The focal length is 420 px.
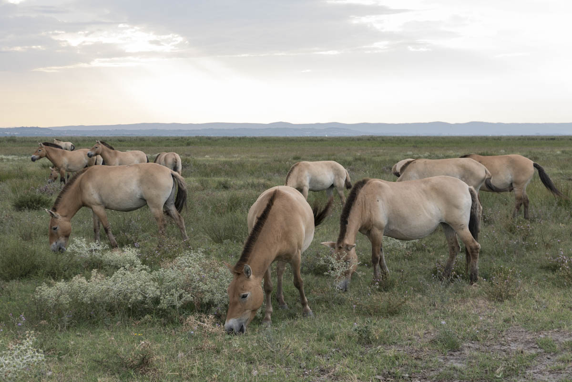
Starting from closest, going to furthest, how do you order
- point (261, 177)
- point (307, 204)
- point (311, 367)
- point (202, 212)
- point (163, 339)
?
1. point (311, 367)
2. point (163, 339)
3. point (307, 204)
4. point (202, 212)
5. point (261, 177)

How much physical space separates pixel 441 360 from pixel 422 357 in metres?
0.19

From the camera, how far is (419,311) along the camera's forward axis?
228 inches

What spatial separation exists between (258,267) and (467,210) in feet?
13.0

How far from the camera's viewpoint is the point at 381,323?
5309 millimetres

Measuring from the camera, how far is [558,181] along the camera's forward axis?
615 inches

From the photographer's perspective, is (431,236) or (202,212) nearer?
(431,236)

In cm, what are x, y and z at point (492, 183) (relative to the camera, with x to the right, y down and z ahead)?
(584, -21, 1198)

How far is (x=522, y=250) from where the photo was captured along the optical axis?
859cm

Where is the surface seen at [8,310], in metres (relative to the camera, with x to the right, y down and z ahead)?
(-3.79, 1.64, 5.78)

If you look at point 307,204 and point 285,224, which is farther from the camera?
point 307,204

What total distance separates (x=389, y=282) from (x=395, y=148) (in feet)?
158

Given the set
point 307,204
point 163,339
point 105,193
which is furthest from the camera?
point 105,193

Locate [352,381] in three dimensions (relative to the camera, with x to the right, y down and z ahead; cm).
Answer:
(61, 176, 389)

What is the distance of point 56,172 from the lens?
19141 millimetres

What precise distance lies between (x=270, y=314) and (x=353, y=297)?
4.35 feet

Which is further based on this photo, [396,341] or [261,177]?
[261,177]

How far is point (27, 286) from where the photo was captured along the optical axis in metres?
6.82

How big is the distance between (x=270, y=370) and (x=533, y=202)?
11808 millimetres

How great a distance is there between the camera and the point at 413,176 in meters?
11.1

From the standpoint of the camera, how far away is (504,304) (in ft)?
19.2

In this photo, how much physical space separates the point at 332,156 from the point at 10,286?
96.9 ft

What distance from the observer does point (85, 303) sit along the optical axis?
5723 mm
